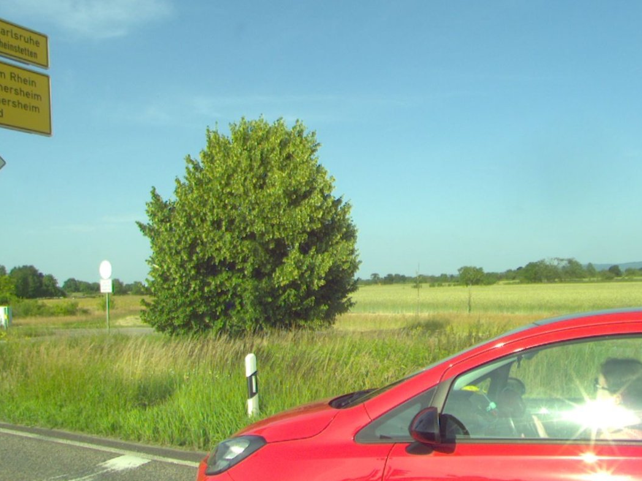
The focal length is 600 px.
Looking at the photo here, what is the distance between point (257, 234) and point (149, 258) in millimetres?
3915

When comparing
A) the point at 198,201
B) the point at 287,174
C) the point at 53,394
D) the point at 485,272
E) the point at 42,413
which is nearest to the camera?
the point at 42,413

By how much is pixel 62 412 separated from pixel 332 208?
496 inches

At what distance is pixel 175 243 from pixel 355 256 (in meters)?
5.69

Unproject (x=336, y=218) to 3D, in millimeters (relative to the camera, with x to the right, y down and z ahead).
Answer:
(468, -667, 19283)

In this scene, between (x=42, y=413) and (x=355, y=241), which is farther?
(x=355, y=241)

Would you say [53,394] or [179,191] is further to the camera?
[179,191]

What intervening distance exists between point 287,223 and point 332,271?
7.40 ft

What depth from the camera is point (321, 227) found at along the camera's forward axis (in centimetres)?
1849

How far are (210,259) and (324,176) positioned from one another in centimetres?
435

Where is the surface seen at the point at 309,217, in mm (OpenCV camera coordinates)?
(-355, -640, 18213)

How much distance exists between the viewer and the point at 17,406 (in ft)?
26.3

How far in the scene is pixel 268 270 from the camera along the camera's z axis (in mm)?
17225

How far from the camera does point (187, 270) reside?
17508 millimetres

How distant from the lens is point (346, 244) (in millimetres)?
18308

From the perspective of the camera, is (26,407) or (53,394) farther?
(53,394)

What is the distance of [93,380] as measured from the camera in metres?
8.53

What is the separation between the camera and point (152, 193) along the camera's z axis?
18.3 m

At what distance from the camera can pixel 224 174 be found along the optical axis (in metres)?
17.6

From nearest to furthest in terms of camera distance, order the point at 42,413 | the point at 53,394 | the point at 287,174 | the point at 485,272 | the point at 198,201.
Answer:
the point at 42,413
the point at 53,394
the point at 198,201
the point at 287,174
the point at 485,272

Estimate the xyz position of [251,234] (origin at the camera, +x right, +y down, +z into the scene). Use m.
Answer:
(-2.19, -0.15, 18.62)

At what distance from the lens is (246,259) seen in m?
17.6

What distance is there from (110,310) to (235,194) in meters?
52.0
